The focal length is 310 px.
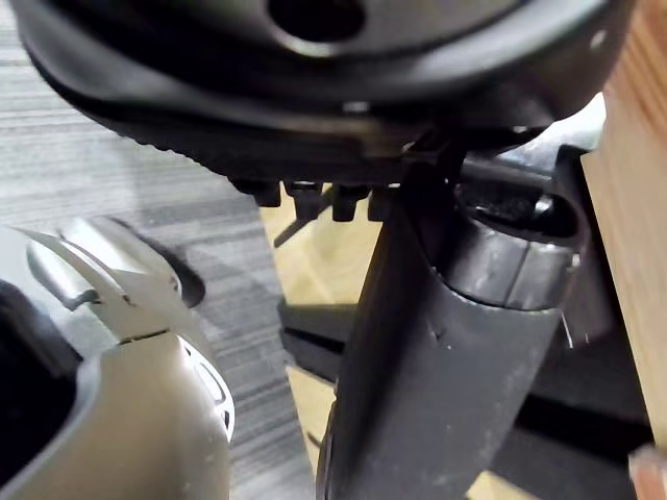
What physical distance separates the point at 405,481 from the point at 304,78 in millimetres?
78

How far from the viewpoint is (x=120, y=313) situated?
0.403 ft

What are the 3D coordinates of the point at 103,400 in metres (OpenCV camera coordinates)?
(-0.087, 0.048, 0.114)

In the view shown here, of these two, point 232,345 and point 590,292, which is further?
point 232,345

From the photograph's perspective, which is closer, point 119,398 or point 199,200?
point 119,398

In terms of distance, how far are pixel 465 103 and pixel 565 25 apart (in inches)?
0.47

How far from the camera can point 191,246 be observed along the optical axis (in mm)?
581

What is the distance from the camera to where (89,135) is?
52.8cm

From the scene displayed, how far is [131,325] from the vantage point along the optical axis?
121 millimetres

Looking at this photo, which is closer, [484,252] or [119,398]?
[484,252]

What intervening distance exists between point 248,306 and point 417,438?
0.595 meters

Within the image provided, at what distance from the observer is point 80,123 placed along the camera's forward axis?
52.4cm

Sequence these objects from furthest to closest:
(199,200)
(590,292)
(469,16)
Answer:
1. (199,200)
2. (590,292)
3. (469,16)

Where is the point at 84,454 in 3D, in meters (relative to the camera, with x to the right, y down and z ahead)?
(-0.080, 0.058, 0.096)

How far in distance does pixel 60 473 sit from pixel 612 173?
178mm

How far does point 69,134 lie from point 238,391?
53.0 cm

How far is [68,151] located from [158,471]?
2.026 feet

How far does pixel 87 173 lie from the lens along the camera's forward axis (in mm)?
524

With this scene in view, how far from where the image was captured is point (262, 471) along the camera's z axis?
62.0 centimetres

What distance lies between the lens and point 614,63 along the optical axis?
0.119 feet

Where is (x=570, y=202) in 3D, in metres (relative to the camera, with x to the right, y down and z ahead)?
(0.034, -0.010, 0.047)

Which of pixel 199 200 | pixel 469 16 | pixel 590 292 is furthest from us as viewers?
pixel 199 200

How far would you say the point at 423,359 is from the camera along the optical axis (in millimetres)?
54
